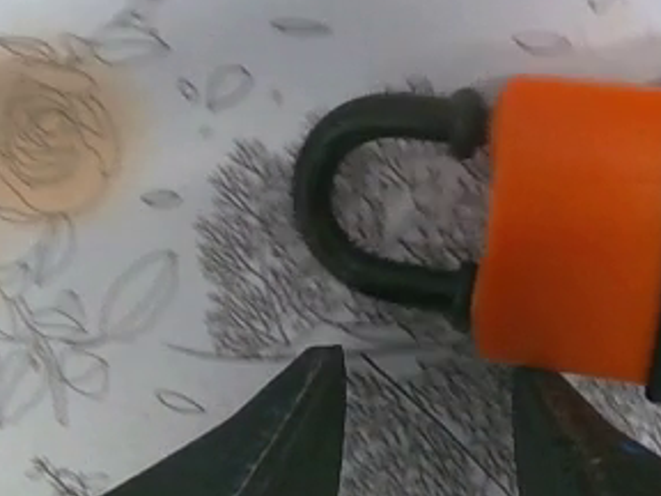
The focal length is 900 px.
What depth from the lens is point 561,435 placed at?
101 mm

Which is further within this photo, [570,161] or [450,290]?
[450,290]

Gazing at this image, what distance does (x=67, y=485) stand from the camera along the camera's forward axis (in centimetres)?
17.4

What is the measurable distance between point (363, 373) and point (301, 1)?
0.203ft

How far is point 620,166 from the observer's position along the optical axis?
0.373 ft

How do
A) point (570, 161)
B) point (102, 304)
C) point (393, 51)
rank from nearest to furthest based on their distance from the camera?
point (570, 161), point (393, 51), point (102, 304)

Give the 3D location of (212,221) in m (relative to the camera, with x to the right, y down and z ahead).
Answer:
(-0.019, -0.004, 0.152)

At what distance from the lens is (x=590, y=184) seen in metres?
0.115

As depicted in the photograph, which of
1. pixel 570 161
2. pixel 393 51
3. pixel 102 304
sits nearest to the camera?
pixel 570 161

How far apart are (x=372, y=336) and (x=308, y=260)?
17 millimetres

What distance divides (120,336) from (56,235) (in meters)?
0.020

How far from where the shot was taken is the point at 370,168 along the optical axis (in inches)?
5.67

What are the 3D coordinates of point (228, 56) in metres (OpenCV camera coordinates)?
(-0.015, -0.030, 0.143)

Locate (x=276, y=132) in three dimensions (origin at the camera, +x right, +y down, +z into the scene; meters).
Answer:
(-0.008, -0.018, 0.145)

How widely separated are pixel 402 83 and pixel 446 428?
5.9 cm

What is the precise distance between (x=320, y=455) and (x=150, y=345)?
5.4 cm

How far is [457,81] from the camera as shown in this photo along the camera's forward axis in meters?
0.137

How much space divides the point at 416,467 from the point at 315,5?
8.0 centimetres

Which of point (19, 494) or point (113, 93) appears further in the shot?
point (19, 494)

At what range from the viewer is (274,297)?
154 mm

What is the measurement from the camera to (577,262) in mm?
119

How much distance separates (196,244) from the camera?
154 millimetres

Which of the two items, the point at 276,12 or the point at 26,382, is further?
the point at 26,382
